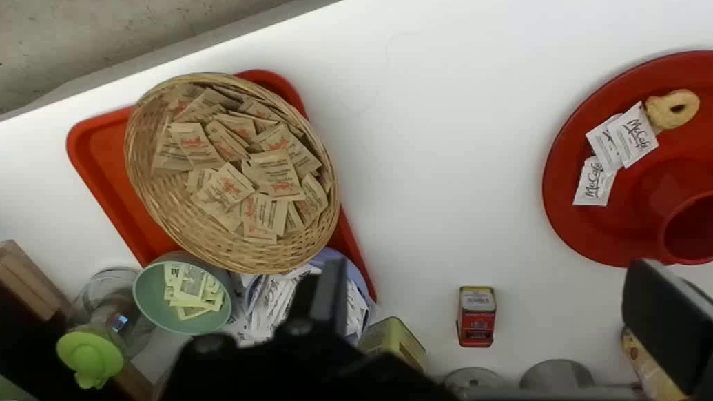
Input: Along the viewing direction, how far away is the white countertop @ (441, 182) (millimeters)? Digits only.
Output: 589
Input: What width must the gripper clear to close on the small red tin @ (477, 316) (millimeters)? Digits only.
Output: 48
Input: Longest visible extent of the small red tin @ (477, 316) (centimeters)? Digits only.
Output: 8.3
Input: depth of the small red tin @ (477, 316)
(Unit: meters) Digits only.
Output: 0.651
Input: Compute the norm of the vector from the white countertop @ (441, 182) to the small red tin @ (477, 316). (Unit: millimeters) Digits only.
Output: 187
